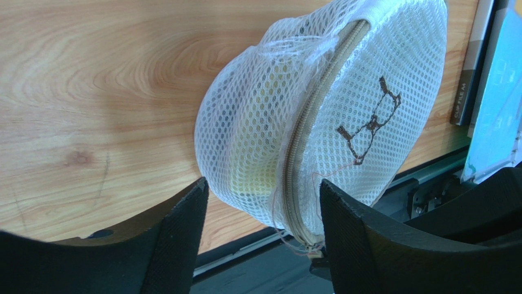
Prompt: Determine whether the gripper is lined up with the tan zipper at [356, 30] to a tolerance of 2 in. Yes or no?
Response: No.

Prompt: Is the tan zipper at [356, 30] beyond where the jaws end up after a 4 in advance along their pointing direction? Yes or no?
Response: No.

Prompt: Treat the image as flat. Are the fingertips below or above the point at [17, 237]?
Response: Above.

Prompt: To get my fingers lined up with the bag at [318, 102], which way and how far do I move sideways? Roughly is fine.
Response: 1 in right.

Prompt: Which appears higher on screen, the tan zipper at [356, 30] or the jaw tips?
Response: The tan zipper at [356, 30].

